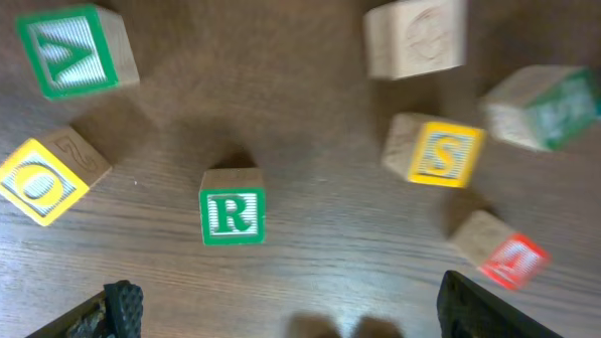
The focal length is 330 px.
Q: To bring the wooden letter block at (233,191) into the middle of the view after focusing on the yellow block at (33,180), should I tell the operator to pan right or left?
A: Right.
Q: Which sits closer to the frame's right border: the wooden letter block at (233,191) or the yellow block at (33,180)?
A: The wooden letter block.
